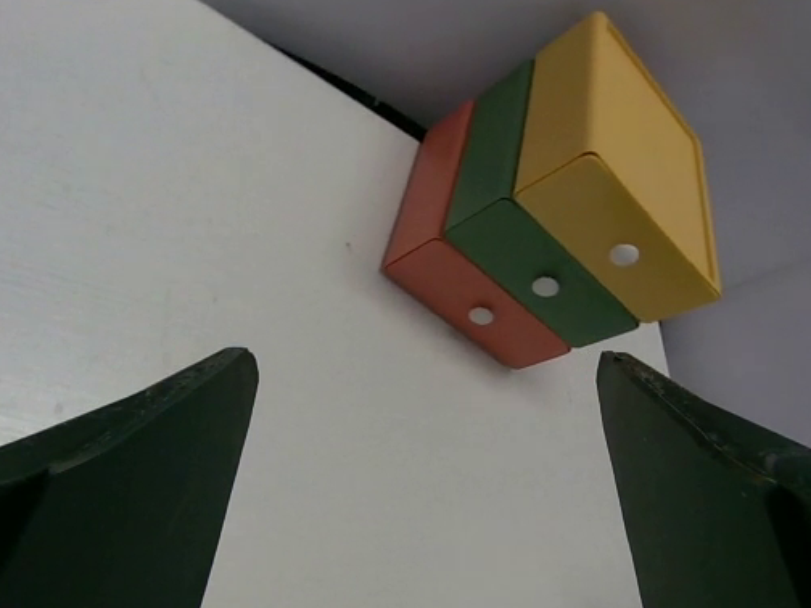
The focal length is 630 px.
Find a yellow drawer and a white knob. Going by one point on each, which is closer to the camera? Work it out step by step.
Yellow drawer: at (610, 176), depth ~ 43.2 cm
White knob: at (625, 254), depth ~ 47.7 cm
Comparison: 43.2 < 47.7
Closer: yellow drawer
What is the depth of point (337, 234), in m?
0.534
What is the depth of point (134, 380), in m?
0.370
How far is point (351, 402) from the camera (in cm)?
48.1
